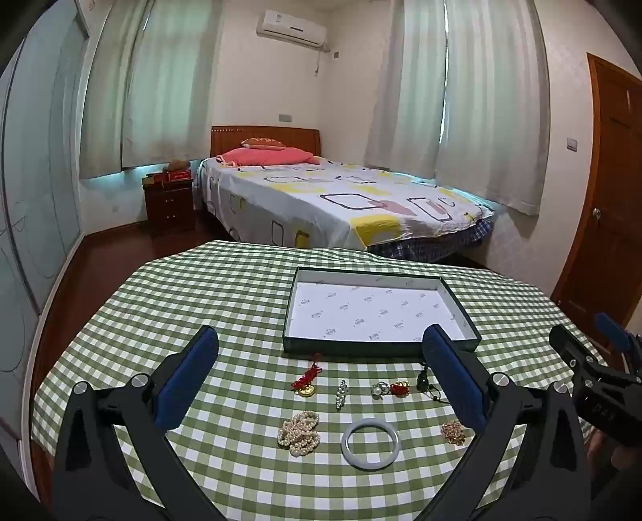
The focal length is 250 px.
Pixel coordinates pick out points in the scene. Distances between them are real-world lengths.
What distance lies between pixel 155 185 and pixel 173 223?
38.8 centimetres

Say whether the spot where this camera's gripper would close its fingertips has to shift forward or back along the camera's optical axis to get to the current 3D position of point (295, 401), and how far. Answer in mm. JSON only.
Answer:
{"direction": "forward", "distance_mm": 140}

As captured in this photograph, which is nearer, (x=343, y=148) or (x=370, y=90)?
(x=370, y=90)

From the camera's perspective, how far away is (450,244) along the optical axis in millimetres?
1180

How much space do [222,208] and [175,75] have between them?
4.953ft

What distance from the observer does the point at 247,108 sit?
2.211 m

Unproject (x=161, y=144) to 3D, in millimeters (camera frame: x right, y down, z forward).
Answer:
(-1477, -1059, 1753)

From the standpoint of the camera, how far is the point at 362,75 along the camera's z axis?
2.088m

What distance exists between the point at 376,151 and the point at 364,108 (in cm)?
56.1

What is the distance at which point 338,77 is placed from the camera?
234.3 centimetres

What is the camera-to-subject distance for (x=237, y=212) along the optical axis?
4.484ft

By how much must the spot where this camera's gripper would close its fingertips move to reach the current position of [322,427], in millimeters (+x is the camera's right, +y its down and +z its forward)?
(1, 163, 110)

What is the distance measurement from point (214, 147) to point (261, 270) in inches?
84.23

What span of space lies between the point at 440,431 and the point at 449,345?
0.829 feet

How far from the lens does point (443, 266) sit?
0.688 m

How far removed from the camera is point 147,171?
180.3 cm

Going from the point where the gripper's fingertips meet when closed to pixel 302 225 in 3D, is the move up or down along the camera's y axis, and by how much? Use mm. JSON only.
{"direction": "up", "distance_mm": 153}

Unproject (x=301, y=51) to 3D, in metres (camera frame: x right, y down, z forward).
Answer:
(-0.233, -2.496, 2.193)

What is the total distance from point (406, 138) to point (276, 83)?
1612 mm

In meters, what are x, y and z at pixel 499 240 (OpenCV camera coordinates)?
(1.334, -0.134, 1.495)

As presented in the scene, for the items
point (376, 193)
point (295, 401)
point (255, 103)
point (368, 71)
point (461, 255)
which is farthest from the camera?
point (255, 103)

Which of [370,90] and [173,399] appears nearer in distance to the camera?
[173,399]

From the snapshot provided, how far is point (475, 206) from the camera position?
1438mm

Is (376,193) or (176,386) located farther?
(376,193)

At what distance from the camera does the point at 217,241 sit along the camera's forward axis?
28.78 inches

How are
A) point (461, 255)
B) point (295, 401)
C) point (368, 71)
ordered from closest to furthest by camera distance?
point (295, 401), point (461, 255), point (368, 71)

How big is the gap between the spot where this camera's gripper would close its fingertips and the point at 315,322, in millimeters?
289
